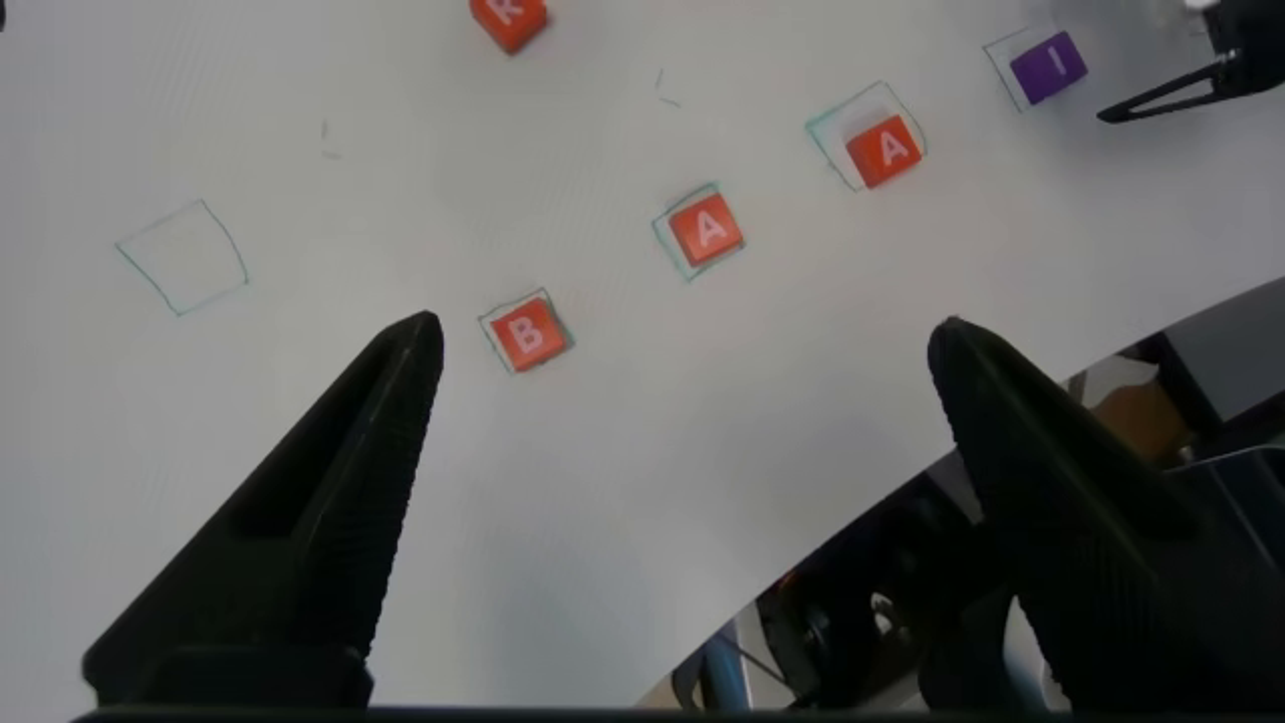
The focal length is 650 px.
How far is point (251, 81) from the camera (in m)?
0.34
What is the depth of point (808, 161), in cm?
37.4
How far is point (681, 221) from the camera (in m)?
0.35
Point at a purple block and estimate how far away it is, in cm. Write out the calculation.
Position in the image: (1051, 69)
Edges: (1036, 46), (1061, 89)
Size in the image = √((1061 − 1036)² + (89 − 46)²) = 50 px
Actual size ≈ 2.9 cm
Distance = focal length × actual size / size in the image = 650 × 2.9 / 50 = 37.7 cm
